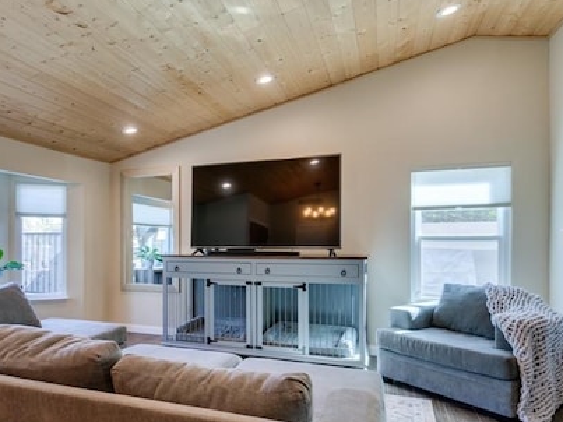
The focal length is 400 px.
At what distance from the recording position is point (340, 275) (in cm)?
386

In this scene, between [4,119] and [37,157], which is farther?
[37,157]

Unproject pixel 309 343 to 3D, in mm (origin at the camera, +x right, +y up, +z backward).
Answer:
(255, -1316, -3938)

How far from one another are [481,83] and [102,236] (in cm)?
468

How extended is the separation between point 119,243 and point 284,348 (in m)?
2.73

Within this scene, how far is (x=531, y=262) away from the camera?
406 cm

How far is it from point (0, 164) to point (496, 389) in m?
4.76

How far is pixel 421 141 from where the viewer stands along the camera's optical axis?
435 cm

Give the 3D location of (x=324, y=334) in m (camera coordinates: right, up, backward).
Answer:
(0.41, -1.24, -3.99)

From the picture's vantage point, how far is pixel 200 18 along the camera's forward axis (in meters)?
2.83

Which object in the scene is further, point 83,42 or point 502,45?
point 502,45

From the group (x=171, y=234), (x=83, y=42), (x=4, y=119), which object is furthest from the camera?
(x=171, y=234)

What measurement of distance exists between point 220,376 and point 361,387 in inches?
38.9

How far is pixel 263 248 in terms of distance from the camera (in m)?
4.30

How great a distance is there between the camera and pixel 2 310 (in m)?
2.80

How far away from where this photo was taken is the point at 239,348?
4.03 metres

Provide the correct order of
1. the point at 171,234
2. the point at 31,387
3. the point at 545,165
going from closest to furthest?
1. the point at 31,387
2. the point at 545,165
3. the point at 171,234

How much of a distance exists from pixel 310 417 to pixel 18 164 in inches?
164

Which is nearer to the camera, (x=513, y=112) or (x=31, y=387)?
(x=31, y=387)

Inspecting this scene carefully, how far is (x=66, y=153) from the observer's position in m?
4.57

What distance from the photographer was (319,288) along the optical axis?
405cm

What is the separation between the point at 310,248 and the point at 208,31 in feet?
7.45

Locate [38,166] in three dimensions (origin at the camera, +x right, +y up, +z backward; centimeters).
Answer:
(-278, 51, -418)
